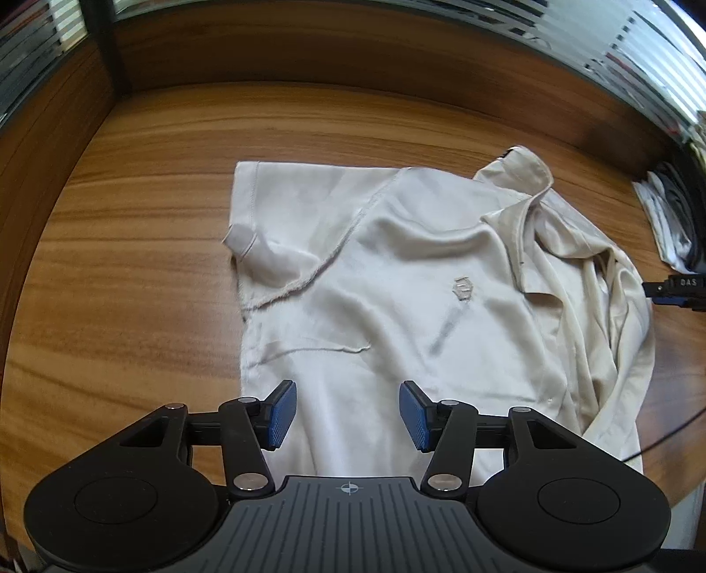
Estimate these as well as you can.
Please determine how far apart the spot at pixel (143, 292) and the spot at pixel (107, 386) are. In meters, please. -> Straight line: 0.080 m.
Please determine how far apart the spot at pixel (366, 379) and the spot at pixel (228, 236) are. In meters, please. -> Straight line: 0.149 m.
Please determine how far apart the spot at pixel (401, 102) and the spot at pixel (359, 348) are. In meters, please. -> Straight line: 0.324 m.
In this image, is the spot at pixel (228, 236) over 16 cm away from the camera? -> yes
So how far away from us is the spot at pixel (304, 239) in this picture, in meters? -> Roughly 0.263 m.
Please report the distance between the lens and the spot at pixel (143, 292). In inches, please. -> Its depth is about 8.8 in.
